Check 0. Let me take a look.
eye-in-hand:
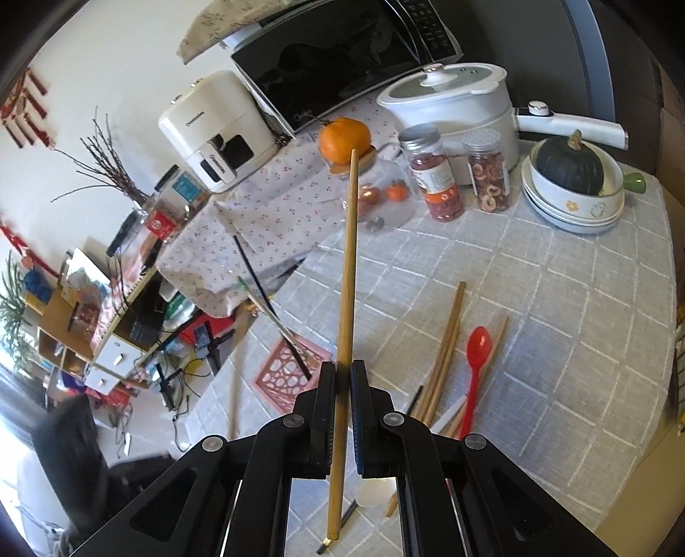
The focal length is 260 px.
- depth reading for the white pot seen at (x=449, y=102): 26 centimeters
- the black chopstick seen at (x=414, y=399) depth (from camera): 27 centimeters
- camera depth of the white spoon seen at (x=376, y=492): 22 centimeters
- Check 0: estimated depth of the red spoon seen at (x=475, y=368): 25 centimeters
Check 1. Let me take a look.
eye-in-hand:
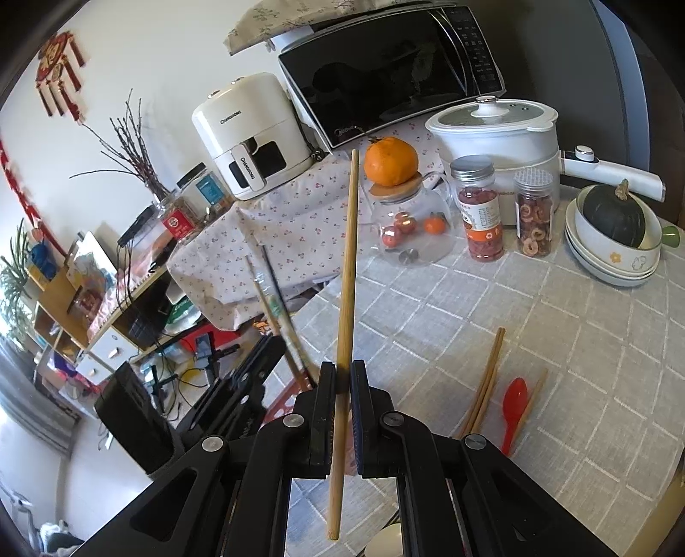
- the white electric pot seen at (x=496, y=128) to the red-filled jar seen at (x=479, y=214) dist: 12 centimeters
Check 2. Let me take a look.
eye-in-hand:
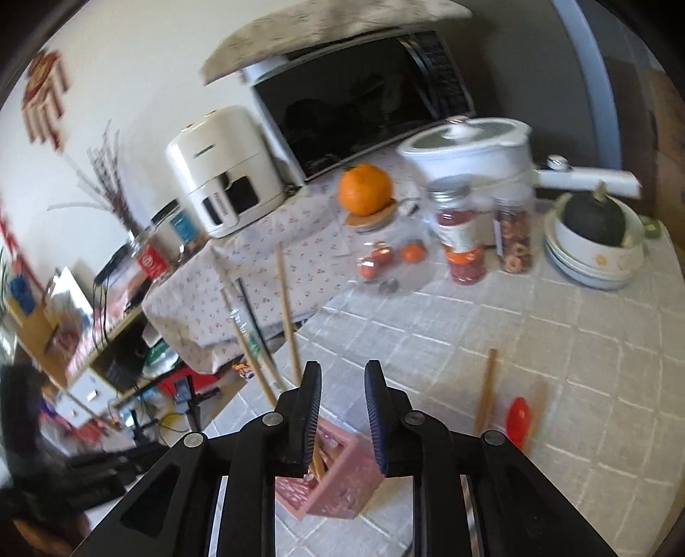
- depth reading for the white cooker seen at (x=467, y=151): 28 centimeters
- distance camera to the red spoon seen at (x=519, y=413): 19 centimeters
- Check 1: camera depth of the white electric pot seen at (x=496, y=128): 24 centimeters
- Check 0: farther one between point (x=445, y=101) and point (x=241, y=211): Point (x=241, y=211)
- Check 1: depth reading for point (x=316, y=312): 44 centimeters
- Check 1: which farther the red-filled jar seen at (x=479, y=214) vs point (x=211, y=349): Point (x=211, y=349)
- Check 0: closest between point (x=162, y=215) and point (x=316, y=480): Point (x=316, y=480)
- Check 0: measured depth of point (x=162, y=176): 70 centimeters
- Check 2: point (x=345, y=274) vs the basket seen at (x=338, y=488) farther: Point (x=345, y=274)
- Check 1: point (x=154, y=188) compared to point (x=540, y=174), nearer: Point (x=540, y=174)
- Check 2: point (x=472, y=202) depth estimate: 28 centimeters
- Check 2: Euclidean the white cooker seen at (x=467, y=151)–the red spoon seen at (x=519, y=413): 31 centimeters
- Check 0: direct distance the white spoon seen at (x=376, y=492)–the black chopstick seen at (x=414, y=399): 11 centimeters
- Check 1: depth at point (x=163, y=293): 86 centimeters
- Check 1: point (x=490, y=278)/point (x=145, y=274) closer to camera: Point (x=490, y=278)
